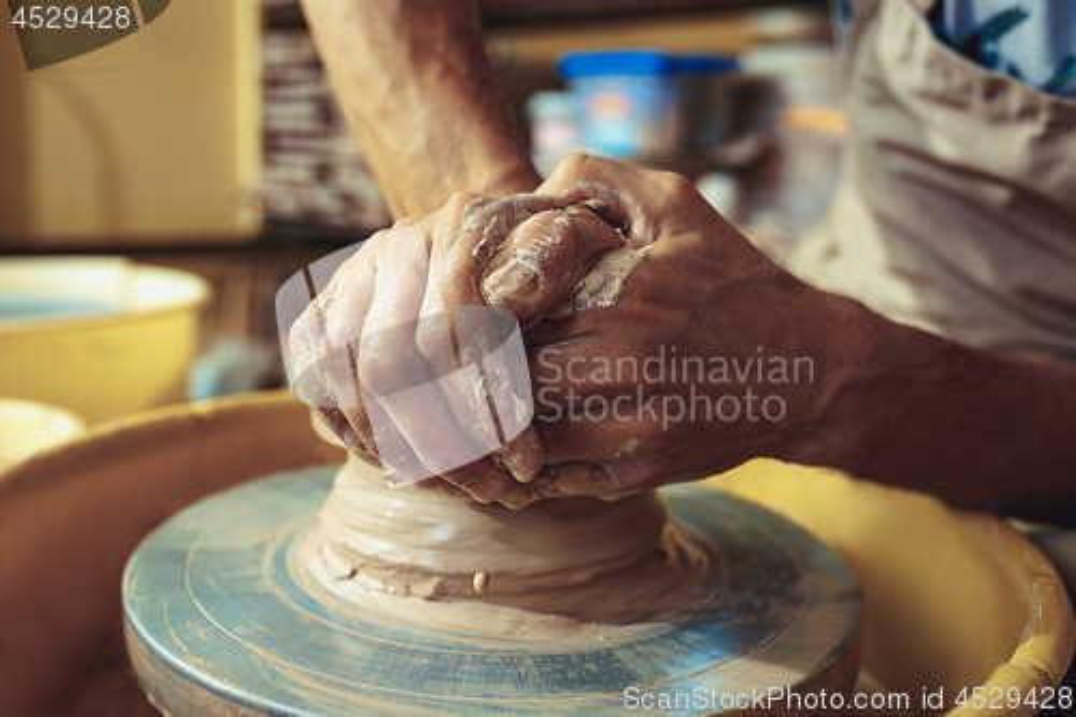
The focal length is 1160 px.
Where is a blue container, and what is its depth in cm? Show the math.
Pixel: (627, 102)
Edge pixels: (567, 54), (678, 145)
Span in pixels = √((678 - 567)² + (145 - 54)²) = 144 px
Real span ≈ 15.2 cm
Depth = focal length · real span / span in pixels = 1160 · 15.2 / 144 = 122.4 cm
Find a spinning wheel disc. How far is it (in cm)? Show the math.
Pixel: (375, 662)
Edge pixels: (130, 623), (853, 629)
Span in pixels = √((853 - 130)² + (629 - 623)²) = 723 px
Real span ≈ 28.2 cm
Depth = focal length · real span / span in pixels = 1160 · 28.2 / 723 = 45.2 cm
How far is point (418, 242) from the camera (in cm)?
41.2
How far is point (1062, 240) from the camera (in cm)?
63.3
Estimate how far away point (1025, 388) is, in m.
0.542
